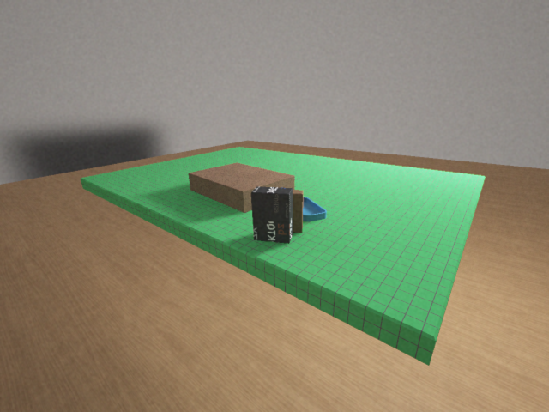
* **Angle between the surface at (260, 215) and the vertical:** 0 deg
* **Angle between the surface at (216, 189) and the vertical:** 0 deg
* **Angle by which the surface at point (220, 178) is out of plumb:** 90 deg
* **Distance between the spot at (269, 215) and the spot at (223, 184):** 16.0 cm
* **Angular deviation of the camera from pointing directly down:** 68 deg
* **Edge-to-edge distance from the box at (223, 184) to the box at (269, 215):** 7.3 cm
